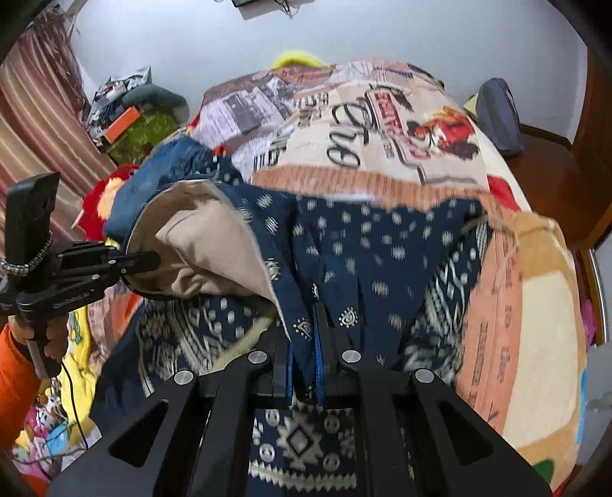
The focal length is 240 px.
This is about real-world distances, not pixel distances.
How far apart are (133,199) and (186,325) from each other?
33.3cm

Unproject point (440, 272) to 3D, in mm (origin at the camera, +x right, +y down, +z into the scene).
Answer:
(141, 20, 205)

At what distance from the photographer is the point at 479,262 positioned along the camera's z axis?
19.5 centimetres

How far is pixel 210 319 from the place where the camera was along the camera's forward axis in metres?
0.207

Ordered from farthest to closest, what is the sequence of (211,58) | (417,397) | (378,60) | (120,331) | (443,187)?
(211,58) > (378,60) > (120,331) > (443,187) > (417,397)

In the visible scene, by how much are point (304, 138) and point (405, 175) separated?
186 mm

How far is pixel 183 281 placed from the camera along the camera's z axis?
20.6 cm

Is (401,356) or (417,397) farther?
(401,356)

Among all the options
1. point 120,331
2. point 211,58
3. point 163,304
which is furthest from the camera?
point 211,58

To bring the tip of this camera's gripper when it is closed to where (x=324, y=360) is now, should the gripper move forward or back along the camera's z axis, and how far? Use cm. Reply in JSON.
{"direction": "back", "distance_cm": 5.1}

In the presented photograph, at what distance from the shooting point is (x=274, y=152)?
403 millimetres

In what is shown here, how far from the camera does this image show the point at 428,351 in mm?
162

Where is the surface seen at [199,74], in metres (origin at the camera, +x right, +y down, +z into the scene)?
(-0.674, -1.209, 1.152)

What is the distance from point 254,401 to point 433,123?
0.537 m

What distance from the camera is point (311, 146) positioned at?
1.190ft

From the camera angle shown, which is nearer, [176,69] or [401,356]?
[401,356]

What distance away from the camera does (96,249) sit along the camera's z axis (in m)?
0.178

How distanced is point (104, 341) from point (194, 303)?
32.0 cm

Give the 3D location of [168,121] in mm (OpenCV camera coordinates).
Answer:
(-990, -1000, 1386)

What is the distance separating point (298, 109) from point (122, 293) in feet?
1.914

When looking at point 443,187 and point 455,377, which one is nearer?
point 455,377

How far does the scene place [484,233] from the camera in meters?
0.201

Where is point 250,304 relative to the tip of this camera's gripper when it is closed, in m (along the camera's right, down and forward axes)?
(-0.044, 0.009, 0.075)

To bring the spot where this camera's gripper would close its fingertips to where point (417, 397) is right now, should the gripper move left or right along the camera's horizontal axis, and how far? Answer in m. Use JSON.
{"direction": "right", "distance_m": 0.035}

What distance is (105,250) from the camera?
0.600 feet

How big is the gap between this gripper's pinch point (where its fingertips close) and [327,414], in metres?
0.079

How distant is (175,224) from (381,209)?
8.04 inches
